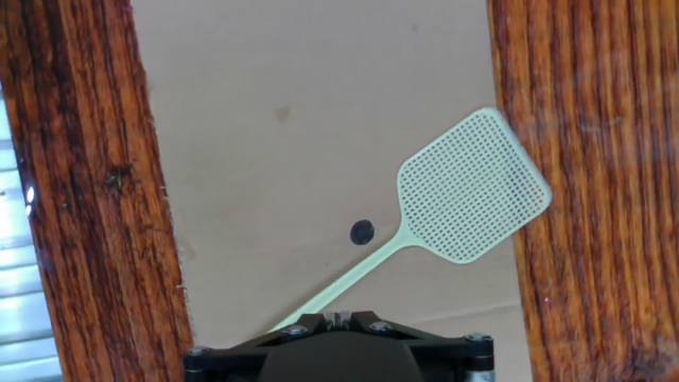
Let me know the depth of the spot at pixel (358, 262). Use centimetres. Estimated at 41.2 centimetres.
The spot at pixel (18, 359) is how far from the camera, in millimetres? About 398 millimetres from the camera.
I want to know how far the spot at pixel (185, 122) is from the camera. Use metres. That's 0.394 metres.
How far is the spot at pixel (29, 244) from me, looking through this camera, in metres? The spot at pixel (29, 244) sits about 0.391 metres away.
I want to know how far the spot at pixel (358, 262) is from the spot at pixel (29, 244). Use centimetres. That's roughly 27.0 centimetres.
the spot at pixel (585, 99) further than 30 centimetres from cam Yes.
